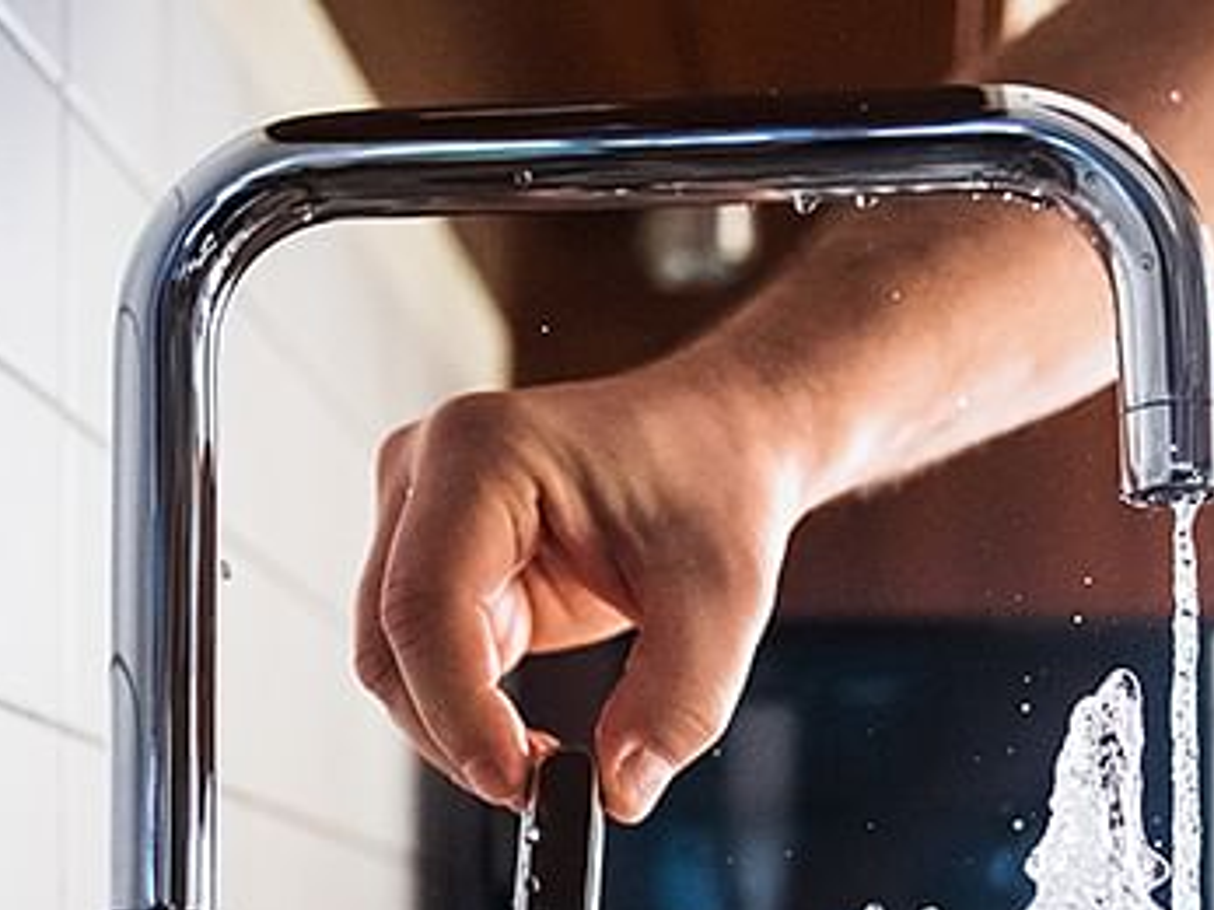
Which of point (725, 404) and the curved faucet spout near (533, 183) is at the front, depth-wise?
The curved faucet spout near (533, 183).
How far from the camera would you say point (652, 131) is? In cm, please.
103.1 cm.
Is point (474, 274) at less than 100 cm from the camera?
Nope.
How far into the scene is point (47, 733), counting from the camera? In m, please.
1.245 m.
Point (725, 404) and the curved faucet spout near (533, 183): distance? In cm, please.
29.8 cm.
